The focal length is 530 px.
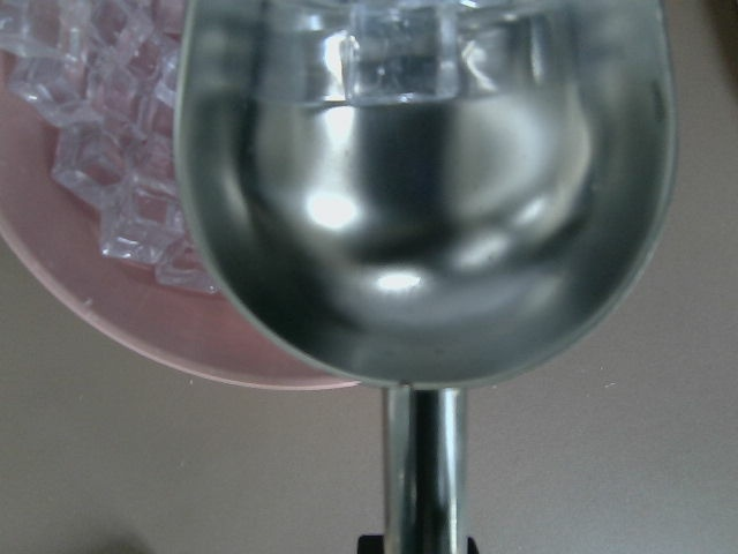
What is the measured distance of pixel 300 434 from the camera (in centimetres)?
25.2

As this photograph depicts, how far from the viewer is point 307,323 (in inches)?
4.38

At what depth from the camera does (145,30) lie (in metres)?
0.17

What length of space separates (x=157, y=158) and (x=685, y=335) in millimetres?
256

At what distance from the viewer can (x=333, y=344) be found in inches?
4.31

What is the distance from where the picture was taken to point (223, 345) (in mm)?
168

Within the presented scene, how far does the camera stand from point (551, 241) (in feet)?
0.38

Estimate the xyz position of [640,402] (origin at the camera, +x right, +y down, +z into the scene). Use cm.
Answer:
(13.5, 6.4, 26.7)

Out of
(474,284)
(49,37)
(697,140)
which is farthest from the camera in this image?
(697,140)

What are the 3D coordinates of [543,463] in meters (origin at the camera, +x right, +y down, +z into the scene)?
(0.086, 0.093, 0.264)

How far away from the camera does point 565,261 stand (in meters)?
0.12

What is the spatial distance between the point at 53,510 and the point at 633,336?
0.29m

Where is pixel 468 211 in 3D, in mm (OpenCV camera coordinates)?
(21, -14, 116)

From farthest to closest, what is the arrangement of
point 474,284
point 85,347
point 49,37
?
point 85,347 → point 49,37 → point 474,284

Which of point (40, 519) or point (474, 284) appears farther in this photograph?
point (40, 519)

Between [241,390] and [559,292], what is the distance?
6.80 inches

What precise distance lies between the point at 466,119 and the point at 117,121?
0.12 metres

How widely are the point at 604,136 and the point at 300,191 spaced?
0.223 ft

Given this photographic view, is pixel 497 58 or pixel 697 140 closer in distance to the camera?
pixel 497 58

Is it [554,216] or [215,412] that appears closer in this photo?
[554,216]

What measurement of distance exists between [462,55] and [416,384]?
74mm

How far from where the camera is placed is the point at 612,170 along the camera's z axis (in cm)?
11.7

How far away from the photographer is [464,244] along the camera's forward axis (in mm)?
115
